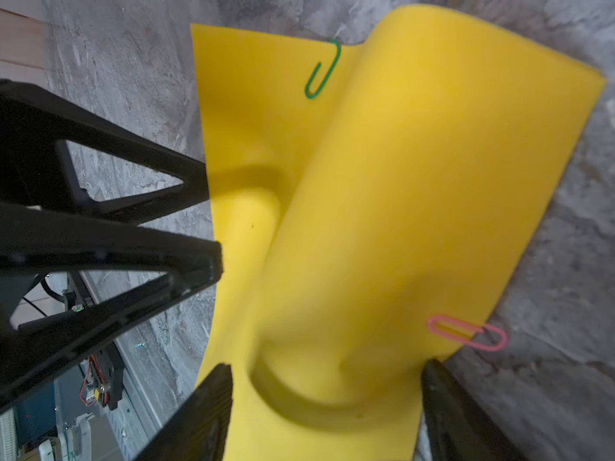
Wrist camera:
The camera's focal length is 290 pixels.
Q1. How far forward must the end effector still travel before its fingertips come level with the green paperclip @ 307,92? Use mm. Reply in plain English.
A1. Projected onto the approach axis, the distance from the fingertips to the green paperclip @ 307,92 comes to 60 millimetres.

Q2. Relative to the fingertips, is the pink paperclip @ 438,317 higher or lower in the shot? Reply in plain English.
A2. The pink paperclip @ 438,317 is higher in the shot.

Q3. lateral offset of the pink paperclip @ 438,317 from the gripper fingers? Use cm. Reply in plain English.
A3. Lining my fingers up with the pink paperclip @ 438,317 takes a sideways move of 3.3 centimetres to the right.

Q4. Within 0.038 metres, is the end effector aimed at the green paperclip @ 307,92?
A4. No

